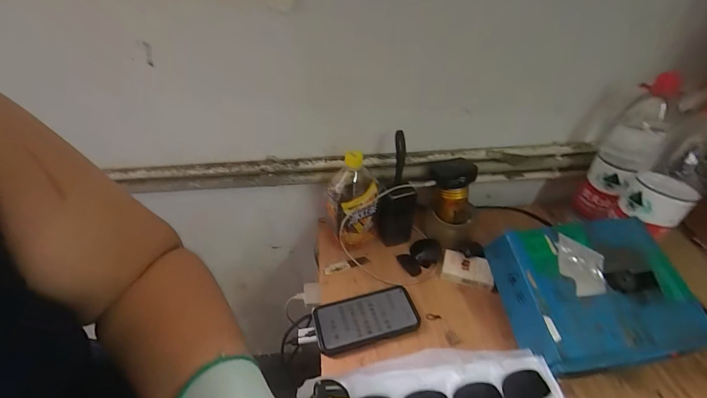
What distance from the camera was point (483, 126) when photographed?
706 millimetres

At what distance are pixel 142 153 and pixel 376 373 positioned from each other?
1.870ft

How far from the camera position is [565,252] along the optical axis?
0.49 meters

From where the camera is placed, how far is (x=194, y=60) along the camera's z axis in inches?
19.05

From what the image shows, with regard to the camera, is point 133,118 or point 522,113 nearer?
point 133,118

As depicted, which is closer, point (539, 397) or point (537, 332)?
point (539, 397)

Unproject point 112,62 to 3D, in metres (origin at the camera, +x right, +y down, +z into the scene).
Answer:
(-0.339, -0.192, 0.466)

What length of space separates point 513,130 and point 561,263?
1.113 feet

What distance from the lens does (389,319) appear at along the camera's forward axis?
0.53 metres

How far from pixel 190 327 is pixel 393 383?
0.22 m

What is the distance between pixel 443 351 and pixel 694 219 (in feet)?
1.78

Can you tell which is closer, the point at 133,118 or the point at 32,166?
the point at 32,166

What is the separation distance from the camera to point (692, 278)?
1.932 feet

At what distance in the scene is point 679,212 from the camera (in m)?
0.53

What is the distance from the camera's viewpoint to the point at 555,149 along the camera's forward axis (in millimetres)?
686

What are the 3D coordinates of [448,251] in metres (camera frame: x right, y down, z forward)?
(0.180, 0.100, 0.627)

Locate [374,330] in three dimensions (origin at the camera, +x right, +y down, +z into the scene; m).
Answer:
(0.033, 0.205, 0.517)

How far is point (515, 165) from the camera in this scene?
27.02 inches

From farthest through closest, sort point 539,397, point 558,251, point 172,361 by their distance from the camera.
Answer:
point 558,251 > point 539,397 > point 172,361

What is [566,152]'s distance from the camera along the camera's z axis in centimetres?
68.9

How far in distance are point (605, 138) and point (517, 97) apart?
197 mm

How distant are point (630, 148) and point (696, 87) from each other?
0.17 metres

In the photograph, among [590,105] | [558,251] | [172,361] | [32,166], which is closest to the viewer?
[32,166]
